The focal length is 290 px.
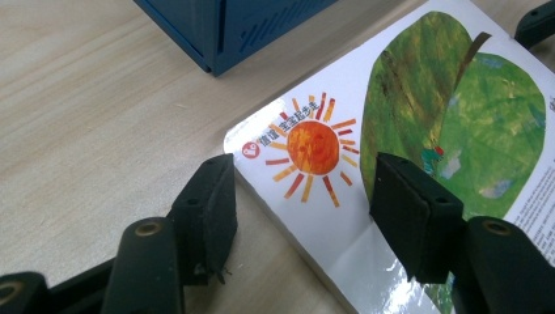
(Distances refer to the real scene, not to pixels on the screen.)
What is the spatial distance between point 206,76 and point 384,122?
0.278ft

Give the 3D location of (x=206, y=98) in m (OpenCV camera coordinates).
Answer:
(-0.032, -0.026, 0.128)

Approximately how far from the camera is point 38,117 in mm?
109

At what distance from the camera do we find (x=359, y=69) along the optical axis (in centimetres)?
13.8

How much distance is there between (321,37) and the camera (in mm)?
158

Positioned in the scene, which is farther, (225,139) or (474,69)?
(474,69)

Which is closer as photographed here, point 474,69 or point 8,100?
point 8,100

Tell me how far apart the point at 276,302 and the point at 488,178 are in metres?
0.109

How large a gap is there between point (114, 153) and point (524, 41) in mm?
230

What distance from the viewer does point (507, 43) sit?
0.542ft

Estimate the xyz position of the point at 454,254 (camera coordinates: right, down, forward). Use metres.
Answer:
(0.041, 0.022, 0.065)

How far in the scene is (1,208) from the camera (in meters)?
0.096

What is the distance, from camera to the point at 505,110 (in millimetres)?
145

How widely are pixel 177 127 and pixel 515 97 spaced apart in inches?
6.78

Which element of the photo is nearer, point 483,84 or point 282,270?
point 282,270

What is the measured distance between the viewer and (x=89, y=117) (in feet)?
0.372

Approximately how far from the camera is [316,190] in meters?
0.114

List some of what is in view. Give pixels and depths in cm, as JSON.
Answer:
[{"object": "book", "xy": [314, 177], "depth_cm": 11.6}]
